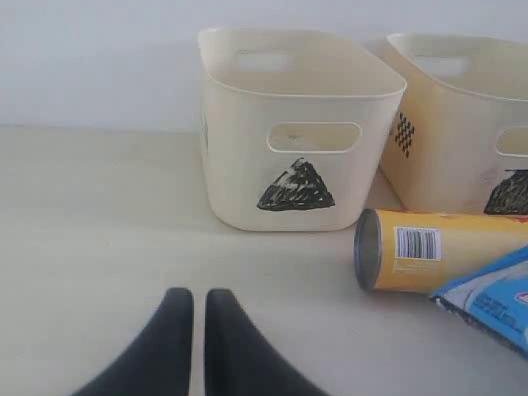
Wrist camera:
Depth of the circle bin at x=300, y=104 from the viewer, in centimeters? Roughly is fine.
40 cm
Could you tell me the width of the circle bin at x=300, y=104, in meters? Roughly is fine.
0.17 m
